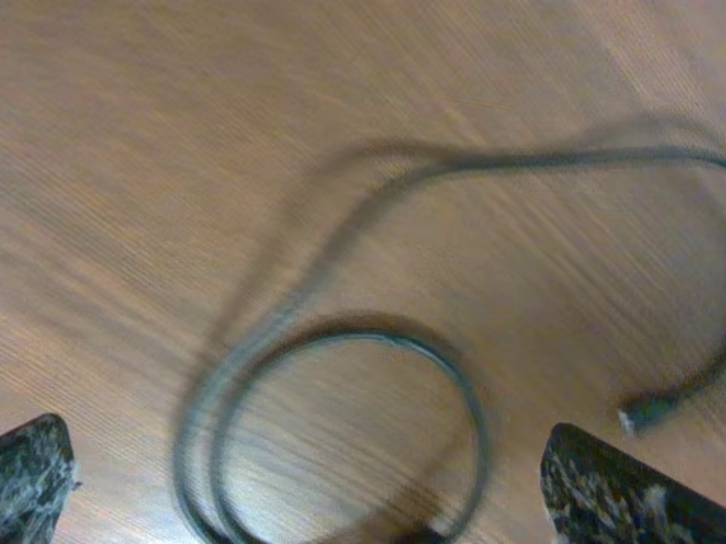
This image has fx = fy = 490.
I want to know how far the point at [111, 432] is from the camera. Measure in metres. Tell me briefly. Its depth is about 0.207 metres.
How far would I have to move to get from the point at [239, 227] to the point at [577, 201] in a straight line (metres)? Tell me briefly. About 0.182 metres apart.
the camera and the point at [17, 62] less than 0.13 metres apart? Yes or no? no
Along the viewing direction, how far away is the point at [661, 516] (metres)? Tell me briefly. The camera is 0.070 metres from the point at [661, 516].
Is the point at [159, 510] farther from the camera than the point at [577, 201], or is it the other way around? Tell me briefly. The point at [577, 201] is farther.
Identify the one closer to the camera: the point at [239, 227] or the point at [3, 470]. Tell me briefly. Looks like the point at [3, 470].
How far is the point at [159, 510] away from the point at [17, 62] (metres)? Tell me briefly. They're about 0.200 metres apart.
